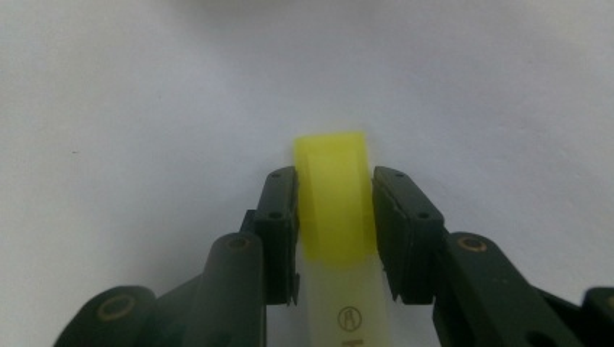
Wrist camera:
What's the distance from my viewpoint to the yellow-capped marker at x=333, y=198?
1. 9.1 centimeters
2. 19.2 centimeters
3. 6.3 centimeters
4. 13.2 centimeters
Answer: 1
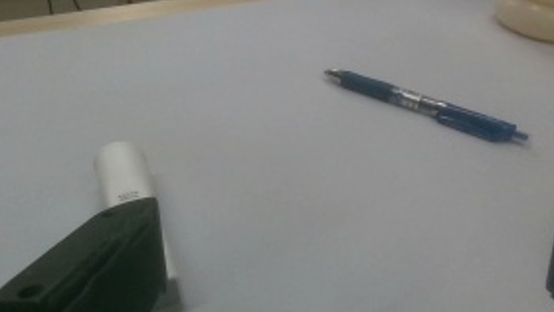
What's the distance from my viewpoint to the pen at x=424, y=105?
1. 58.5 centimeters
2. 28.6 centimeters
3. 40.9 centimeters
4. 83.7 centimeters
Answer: 2
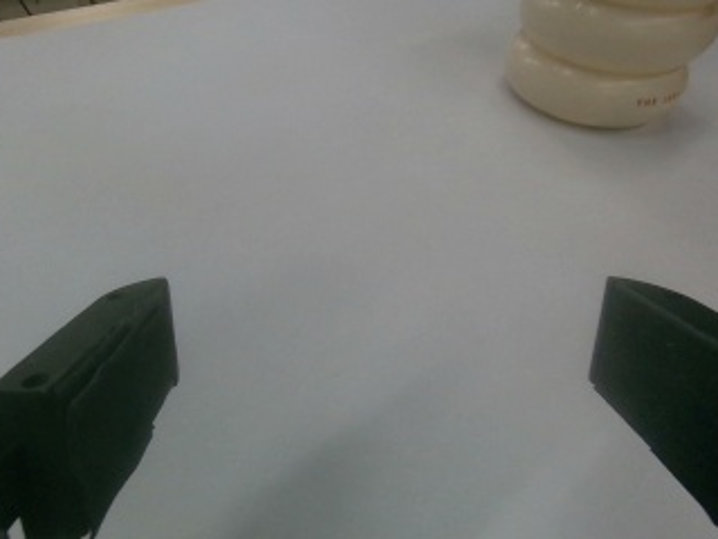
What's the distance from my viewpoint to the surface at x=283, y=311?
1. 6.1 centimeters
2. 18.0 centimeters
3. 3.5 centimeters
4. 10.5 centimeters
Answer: 2
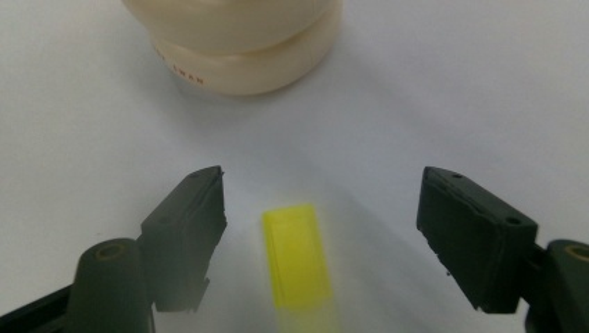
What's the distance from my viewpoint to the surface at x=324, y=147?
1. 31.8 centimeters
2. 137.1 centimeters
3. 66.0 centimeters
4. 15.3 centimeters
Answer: 4
